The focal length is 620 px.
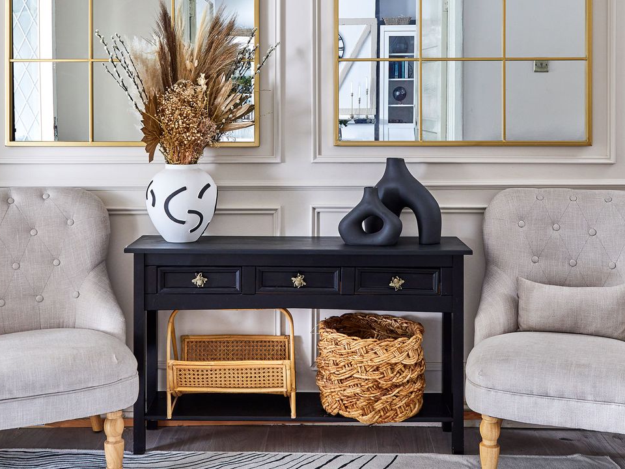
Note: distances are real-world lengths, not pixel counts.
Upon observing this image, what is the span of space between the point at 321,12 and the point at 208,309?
4.01 ft

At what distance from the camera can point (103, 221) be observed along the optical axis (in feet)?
7.64

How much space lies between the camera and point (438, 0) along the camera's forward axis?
7.86 feet

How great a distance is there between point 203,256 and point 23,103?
103cm

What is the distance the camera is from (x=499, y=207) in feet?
7.64

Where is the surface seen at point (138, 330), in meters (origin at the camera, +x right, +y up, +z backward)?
(-0.61, -0.33, -2.14)

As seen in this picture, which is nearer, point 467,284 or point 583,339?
point 583,339

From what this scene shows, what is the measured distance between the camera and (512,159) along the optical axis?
2.43 m

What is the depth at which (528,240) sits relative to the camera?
2294 millimetres

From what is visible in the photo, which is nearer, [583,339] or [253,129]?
[583,339]

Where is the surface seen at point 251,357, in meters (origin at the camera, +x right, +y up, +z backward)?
(-0.24, -0.49, -2.43)

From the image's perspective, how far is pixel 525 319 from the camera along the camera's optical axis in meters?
2.16

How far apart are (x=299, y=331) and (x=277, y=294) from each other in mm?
435

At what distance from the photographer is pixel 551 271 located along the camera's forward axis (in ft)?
7.49

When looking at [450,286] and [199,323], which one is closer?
[450,286]

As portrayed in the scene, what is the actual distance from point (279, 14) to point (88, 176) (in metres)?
0.99

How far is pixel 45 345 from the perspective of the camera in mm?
1897

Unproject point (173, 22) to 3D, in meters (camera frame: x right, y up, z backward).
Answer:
(-0.53, 0.81, -2.36)

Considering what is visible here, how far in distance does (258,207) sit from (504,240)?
0.95 meters

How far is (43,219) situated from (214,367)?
84cm

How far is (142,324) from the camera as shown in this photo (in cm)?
214
